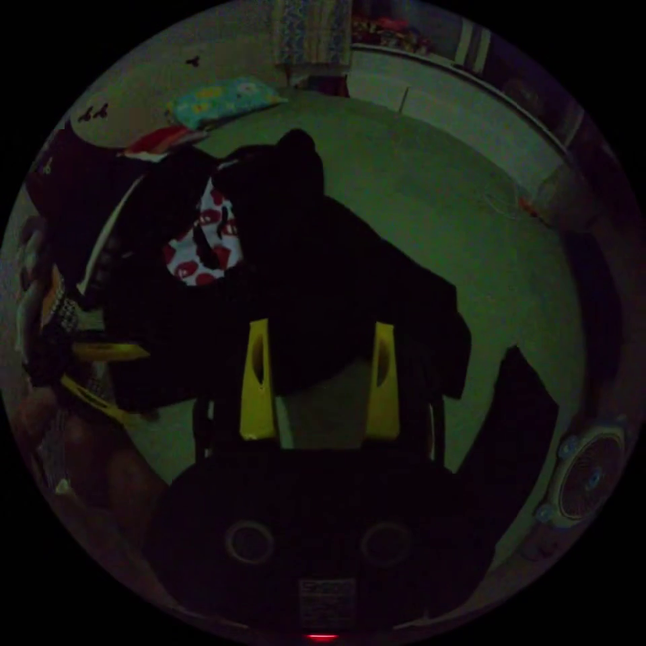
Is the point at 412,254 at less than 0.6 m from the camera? Yes
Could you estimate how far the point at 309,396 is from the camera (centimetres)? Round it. 23
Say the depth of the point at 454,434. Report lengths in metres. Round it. 0.20
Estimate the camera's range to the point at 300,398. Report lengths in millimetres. 225
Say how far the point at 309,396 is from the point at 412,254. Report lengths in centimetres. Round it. 26
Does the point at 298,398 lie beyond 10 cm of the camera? Yes
